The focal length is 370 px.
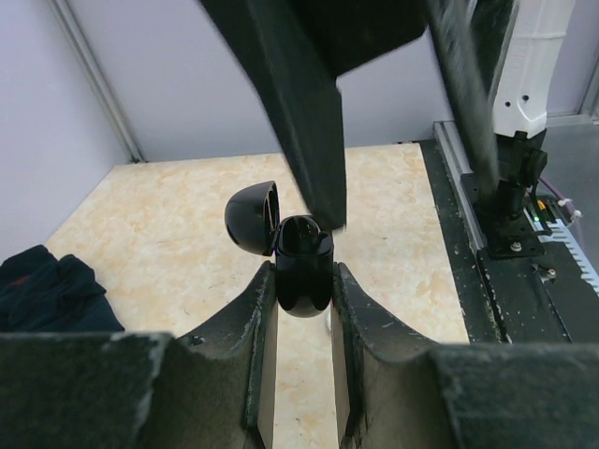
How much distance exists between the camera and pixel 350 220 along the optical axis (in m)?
0.60

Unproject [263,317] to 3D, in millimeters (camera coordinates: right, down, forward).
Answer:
(-10, 24, 94)

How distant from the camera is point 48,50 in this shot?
0.69 meters

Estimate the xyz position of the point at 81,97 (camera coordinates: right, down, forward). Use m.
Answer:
(-0.475, -0.272, 0.772)

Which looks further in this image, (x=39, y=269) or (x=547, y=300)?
(x=39, y=269)

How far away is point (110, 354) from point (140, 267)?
60.6 centimetres

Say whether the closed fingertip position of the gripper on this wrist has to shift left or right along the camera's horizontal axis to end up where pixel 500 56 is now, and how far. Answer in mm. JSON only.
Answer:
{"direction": "right", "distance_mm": 55}

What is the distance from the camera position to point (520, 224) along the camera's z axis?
1.702 ft

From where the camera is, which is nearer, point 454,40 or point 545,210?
point 454,40

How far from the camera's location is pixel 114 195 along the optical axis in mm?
770

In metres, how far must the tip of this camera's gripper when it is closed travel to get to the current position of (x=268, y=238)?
0.03

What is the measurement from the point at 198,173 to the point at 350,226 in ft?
1.25

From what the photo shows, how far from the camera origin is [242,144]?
2.880 ft

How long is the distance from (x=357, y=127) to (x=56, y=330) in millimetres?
663

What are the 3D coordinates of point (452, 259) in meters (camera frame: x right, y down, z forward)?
(0.208, 0.048, 0.511)

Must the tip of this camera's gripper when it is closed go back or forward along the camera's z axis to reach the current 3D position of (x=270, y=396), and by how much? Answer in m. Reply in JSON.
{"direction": "back", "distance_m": 0.037}

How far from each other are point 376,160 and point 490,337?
16.04 inches

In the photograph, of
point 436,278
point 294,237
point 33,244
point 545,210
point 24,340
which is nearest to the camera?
point 24,340

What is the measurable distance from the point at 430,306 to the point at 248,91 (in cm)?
58.6

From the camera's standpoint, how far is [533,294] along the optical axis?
0.44 m

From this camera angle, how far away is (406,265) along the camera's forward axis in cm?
51.1

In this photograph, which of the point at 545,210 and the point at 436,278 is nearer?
the point at 436,278

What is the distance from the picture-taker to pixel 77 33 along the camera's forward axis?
28.90 inches

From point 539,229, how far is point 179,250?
551mm

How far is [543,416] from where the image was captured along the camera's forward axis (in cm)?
3.0

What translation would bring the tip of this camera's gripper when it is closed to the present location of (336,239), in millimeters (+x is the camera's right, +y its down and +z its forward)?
(49, 4, 420)

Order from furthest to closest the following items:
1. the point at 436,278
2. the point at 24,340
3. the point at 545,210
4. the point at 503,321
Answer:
1. the point at 545,210
2. the point at 436,278
3. the point at 503,321
4. the point at 24,340
